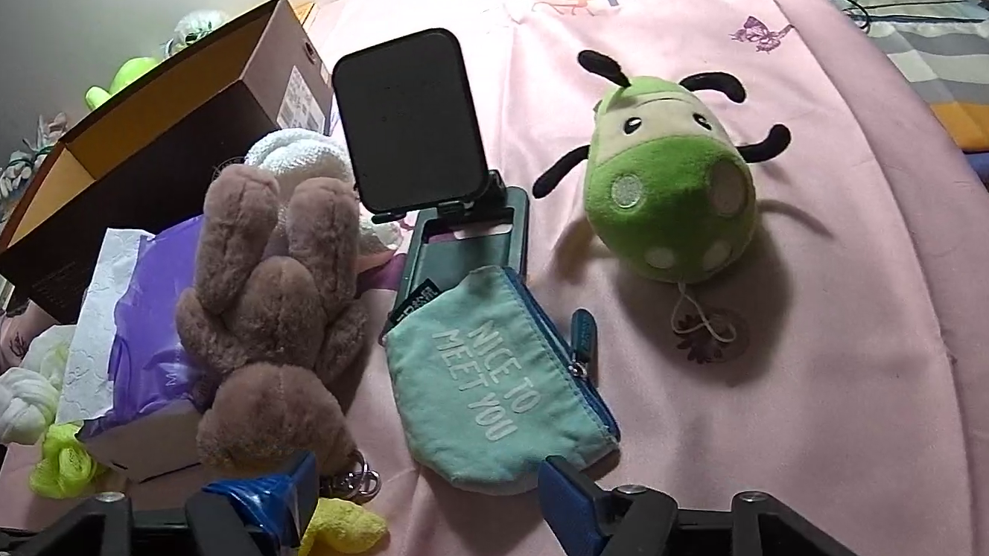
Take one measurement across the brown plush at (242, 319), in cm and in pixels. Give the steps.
True span ≈ 9.6 cm
Edges: (176, 319), (365, 319)
Apparent span = 365 - 176 = 189 px
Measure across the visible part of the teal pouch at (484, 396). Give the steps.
True span ≈ 8.4 cm
Edges: (408, 445), (568, 344)
Apparent span = √((568 - 408)² + (445 - 344)²) = 189 px
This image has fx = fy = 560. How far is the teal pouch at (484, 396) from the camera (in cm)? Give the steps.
Distance = focal length × true span / apparent span = 560 × 8.4 / 189 = 24.9 cm
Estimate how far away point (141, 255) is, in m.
0.327
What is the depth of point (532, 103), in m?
0.374
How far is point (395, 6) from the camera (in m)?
0.603
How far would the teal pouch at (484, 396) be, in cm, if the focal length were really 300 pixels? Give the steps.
Distance = focal length × true span / apparent span = 300 × 8.4 / 189 = 13.3 cm
